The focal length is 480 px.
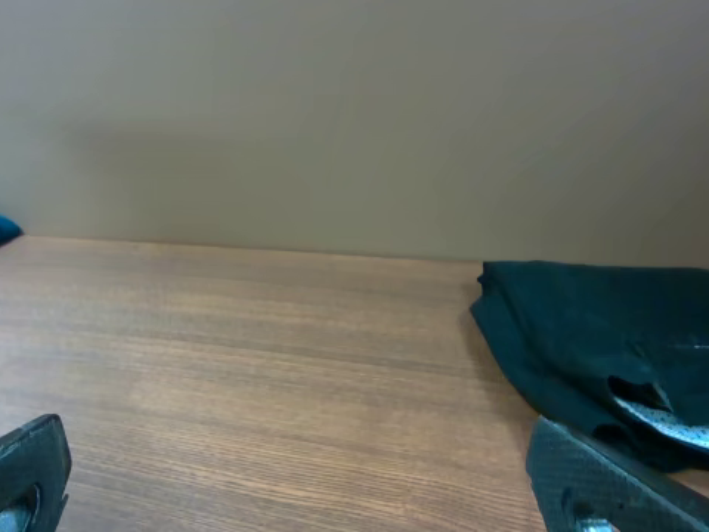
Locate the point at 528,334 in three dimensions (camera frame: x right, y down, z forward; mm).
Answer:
(144, 58, 417)

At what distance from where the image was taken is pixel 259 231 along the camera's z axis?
2.127 ft

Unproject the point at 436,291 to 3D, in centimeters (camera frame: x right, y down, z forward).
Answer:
(9.1, 2.9, 55.3)

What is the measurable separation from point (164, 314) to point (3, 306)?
195 mm

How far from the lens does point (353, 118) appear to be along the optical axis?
1.835 feet

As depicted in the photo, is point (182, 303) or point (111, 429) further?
point (182, 303)

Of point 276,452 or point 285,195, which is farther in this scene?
point 285,195

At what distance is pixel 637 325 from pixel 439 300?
0.18m

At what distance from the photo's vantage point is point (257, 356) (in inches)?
17.21

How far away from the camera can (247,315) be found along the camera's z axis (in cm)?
50.2

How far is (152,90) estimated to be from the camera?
571 mm

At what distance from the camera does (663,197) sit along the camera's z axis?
56.2 centimetres

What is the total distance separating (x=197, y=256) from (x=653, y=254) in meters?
0.57

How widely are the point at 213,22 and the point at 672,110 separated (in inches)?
19.49

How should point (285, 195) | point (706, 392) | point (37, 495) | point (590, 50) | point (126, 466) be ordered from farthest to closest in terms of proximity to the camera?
point (285, 195)
point (590, 50)
point (706, 392)
point (126, 466)
point (37, 495)

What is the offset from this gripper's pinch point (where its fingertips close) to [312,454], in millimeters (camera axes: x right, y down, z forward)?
(-21, 98, 240)

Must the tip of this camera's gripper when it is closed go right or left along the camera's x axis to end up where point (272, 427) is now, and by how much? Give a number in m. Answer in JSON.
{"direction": "left", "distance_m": 0.053}

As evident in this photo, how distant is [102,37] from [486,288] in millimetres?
533

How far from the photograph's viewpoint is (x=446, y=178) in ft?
1.91

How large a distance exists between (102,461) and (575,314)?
0.38 metres

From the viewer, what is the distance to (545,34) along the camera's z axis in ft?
1.62

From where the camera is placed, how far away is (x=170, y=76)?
0.56 m

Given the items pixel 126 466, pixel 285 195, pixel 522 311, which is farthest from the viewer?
pixel 285 195

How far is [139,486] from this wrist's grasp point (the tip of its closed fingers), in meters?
0.27

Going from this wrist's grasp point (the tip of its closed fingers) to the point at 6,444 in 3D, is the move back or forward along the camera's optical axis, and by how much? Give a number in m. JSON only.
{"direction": "back", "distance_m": 0.023}

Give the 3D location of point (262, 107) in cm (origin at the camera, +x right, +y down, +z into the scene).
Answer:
(-11.1, -19.0, 56.5)

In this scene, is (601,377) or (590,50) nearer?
(601,377)
